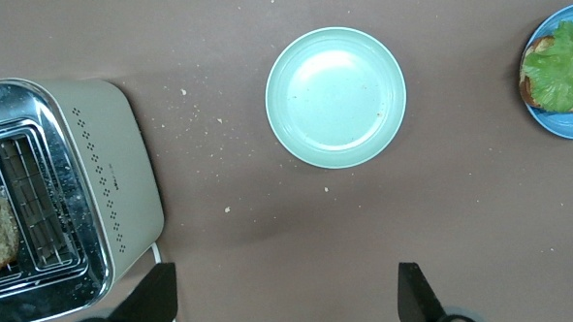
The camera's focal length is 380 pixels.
> If we only count the gripper's forward direction, how far is the blue plate at pixel (335, 89) from the fingertips in cm?
around 38.9 cm
> Where is the blue plate at pixel (335, 89) vertically relative to where my hand is pointing, in the wrist camera image in cm?
up by 8.4 cm
> Side of the blue plate at pixel (335, 89) with respect to the end effector: left or right?
right
